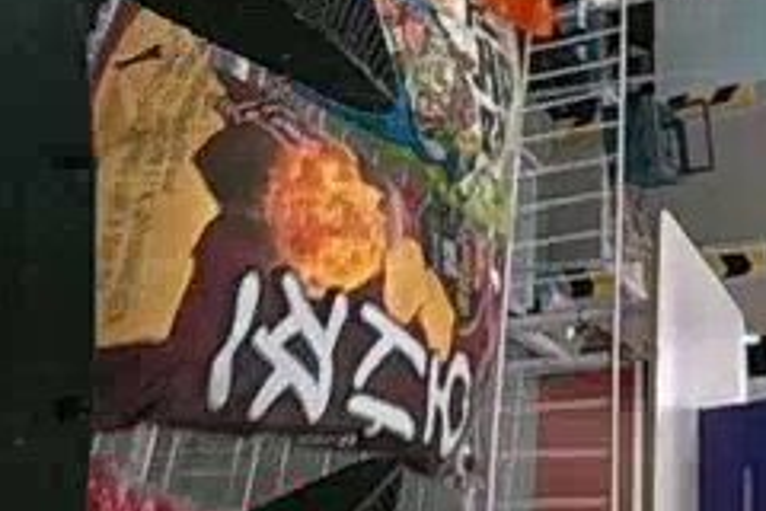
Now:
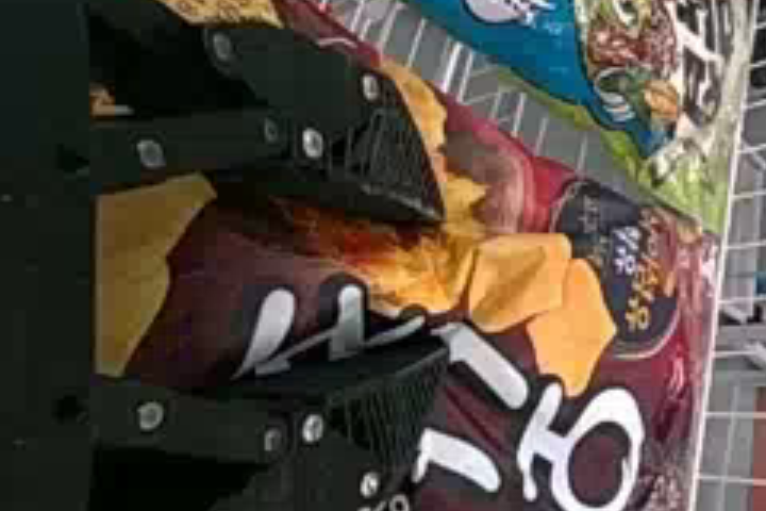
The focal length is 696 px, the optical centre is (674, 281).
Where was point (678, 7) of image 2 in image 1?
[473, 76]
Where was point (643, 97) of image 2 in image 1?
[453, 142]
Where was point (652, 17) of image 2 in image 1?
[457, 86]
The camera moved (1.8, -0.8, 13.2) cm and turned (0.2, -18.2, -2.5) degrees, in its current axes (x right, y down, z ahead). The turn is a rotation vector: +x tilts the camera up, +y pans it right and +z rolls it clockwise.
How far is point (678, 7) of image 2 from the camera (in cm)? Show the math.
Same point in image 1: (473, 76)
Lens distortion: small
Without the rotation = (473, 76) rotated by (-0.2, 18.2, 2.5) degrees = (708, 83)
Disparity in y = 83 - 7 = 76 px
Pixels from centre = 83 - 281 = -198 px
Depth = (focal length * move down - pixels from centre * move ahead) / disparity = (696 * (-0.8) - (-198) * 13.2) / 76 = (-556.8 - (-2613.6)) / 76 = 2056.8 / 76 = 27.1 cm
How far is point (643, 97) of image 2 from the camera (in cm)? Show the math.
Same point in image 1: (453, 142)
Lens distortion: small
Without the rotation = (453, 142) rotated by (-0.2, 18.2, 2.5) degrees = (687, 146)
Disparity in y = 146 - 97 = 49 px
Pixels from centre = 146 - 281 = -135 px
Depth = (focal length * move down - pixels from centre * move ahead) / disparity = (696 * (-0.8) - (-135) * 13.2) / 49 = (-556.8 - (-1782)) / 49 = 1225.2 / 49 = 25.0 cm
